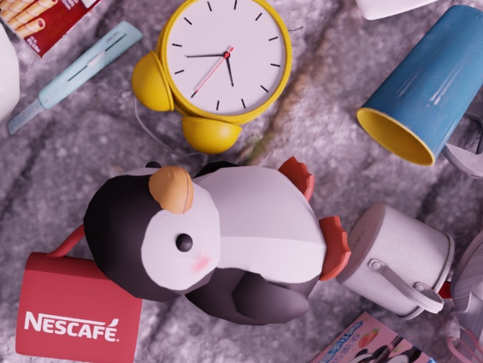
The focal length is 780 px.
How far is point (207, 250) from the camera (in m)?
0.54
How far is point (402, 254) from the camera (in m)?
0.63
